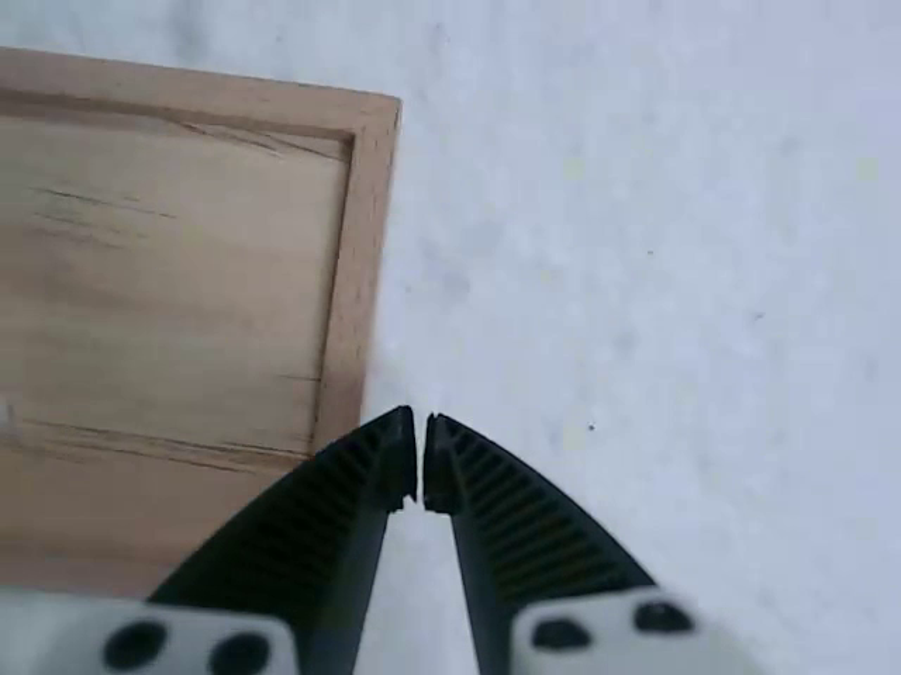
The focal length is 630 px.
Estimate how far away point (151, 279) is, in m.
0.155
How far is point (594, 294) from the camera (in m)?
0.159
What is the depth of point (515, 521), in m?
0.099
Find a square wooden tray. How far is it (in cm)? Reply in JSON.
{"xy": [192, 217], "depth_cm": 15.5}
